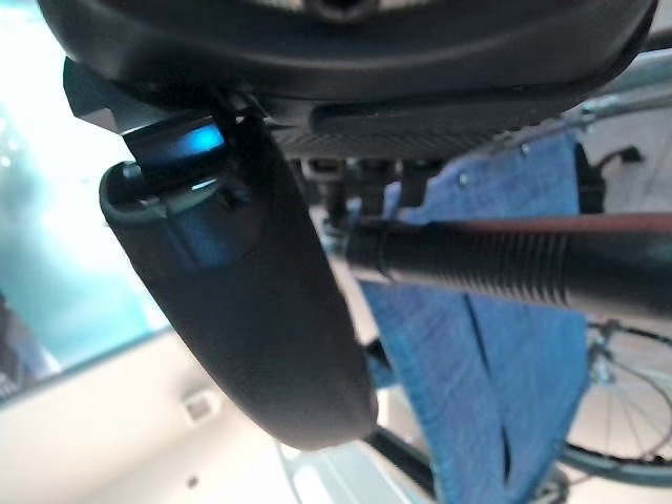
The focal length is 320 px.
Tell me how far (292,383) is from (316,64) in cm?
5.9

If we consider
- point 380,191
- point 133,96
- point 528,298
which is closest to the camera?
point 133,96

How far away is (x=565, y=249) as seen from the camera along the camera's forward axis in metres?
0.093

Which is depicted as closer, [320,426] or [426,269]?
[320,426]

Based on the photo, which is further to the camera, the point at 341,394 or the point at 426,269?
the point at 426,269

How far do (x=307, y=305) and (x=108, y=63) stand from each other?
0.049 m

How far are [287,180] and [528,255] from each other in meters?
0.082

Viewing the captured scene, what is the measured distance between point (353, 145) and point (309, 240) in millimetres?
32

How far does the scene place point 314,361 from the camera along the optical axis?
6.8 cm

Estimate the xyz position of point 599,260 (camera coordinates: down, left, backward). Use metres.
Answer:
(0.000, -0.074, -0.087)

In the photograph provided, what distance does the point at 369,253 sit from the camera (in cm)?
15.1

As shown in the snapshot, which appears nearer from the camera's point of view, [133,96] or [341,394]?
[133,96]

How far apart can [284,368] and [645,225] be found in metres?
0.100

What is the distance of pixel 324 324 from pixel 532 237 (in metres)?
0.078

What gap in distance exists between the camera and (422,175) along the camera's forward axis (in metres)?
0.134

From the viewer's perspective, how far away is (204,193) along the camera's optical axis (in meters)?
0.052

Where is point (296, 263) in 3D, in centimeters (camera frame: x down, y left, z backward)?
(0.0, 0.7, -6.2)

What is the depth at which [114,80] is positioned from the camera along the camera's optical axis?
0.047m

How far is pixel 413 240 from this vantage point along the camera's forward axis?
13.3 centimetres

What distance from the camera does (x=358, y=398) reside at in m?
0.078

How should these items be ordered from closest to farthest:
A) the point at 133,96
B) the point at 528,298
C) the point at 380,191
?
the point at 133,96 < the point at 528,298 < the point at 380,191

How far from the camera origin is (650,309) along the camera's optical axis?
80 mm

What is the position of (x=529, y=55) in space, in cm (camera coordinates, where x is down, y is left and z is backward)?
(-3.1, -3.0, -4.8)
